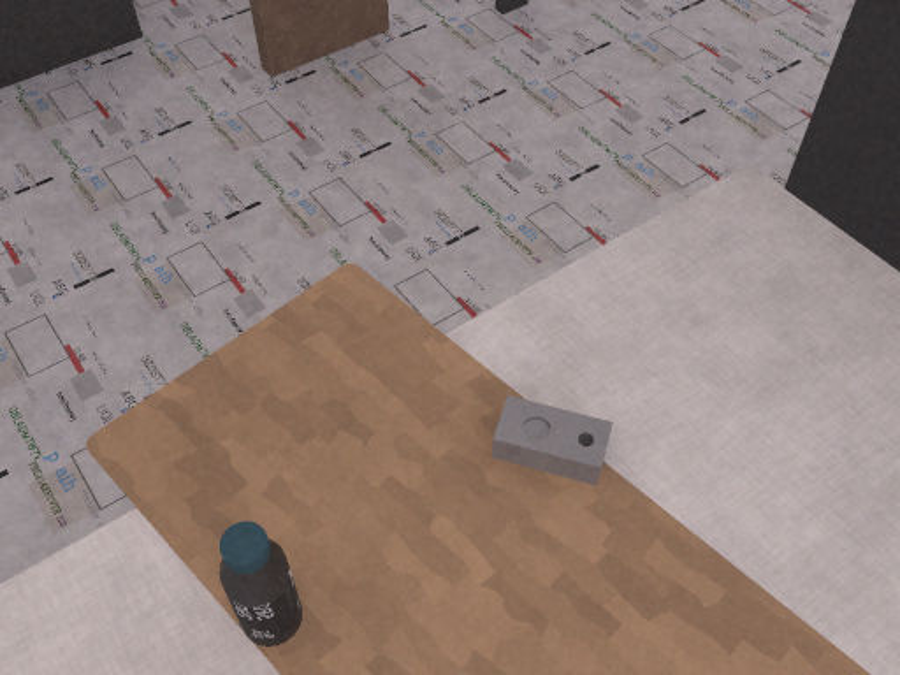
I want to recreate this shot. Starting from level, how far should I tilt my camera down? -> 52 deg
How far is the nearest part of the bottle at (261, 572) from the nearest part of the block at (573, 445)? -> 18.9 cm
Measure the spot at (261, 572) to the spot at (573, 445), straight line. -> 26.8 cm
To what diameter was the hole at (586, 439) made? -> 1.3 cm
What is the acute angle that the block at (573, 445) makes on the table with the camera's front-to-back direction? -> 72 deg
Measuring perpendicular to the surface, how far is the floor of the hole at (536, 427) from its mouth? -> 0.5 cm
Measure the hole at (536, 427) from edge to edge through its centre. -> 2.2 cm
